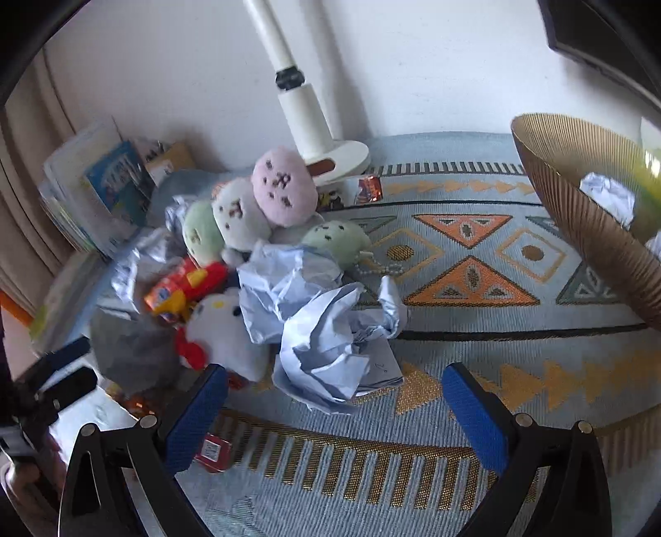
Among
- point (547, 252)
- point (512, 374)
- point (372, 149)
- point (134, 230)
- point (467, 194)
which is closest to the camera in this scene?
point (512, 374)

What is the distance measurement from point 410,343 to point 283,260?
0.09 m

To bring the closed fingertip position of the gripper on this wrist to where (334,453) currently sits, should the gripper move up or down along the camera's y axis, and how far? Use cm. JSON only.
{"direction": "down", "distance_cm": 4.1}

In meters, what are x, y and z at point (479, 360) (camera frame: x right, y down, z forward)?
(0.077, 0.035, 0.114)

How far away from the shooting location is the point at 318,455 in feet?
0.35

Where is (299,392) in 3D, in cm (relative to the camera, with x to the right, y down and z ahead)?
(-1.5, 4.4, 10.8)

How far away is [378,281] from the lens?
16.8 centimetres

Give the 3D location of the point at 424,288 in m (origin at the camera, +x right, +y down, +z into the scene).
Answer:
(0.058, -0.003, 0.154)

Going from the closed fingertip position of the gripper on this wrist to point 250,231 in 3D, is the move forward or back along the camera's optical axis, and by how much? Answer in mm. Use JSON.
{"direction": "forward", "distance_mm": 36}

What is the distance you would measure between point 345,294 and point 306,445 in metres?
0.08

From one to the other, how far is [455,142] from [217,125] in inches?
15.68

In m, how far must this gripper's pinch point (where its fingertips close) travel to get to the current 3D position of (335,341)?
0.03

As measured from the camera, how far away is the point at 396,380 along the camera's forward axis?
0.398 ft

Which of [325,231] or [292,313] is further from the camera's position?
[325,231]

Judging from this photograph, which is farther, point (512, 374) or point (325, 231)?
point (325, 231)

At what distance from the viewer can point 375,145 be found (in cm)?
32.8

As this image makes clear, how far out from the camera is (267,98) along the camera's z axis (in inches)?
12.20

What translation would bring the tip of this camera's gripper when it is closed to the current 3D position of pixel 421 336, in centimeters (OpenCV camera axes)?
(4.8, -1.2, 0.5)

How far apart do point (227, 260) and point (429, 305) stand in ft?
0.47

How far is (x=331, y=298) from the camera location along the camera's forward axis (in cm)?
10.4

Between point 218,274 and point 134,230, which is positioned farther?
point 134,230

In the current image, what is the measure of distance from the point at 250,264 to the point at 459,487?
0.17 m

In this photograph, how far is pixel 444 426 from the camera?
0.10 m

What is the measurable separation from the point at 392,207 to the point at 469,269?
0.10 metres

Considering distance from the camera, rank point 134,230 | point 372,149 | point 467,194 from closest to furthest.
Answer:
point 467,194, point 372,149, point 134,230

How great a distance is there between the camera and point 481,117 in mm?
249

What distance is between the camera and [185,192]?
396mm
